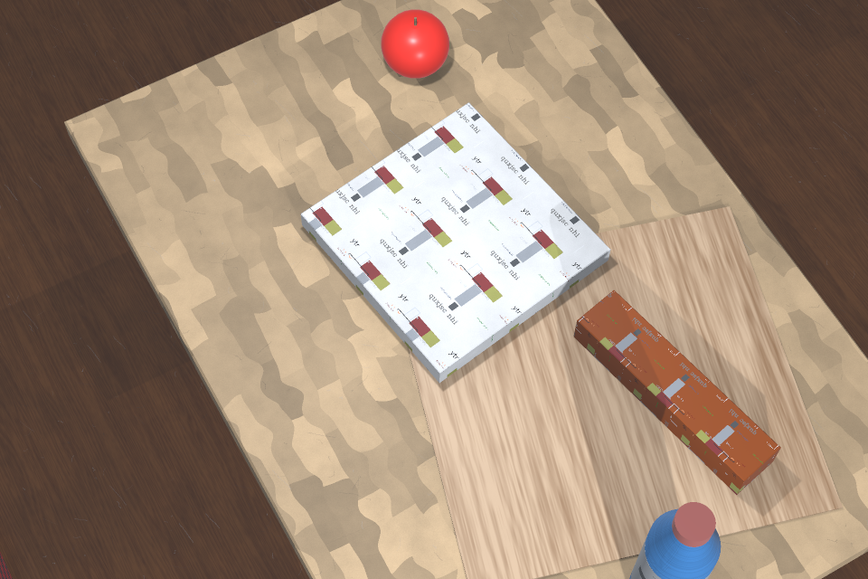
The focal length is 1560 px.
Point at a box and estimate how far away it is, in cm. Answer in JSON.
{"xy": [455, 240], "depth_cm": 139.9}
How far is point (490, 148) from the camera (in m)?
1.444
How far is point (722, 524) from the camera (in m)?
1.303
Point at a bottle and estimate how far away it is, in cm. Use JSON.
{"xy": [680, 545], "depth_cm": 114.4}
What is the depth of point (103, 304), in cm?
214.7
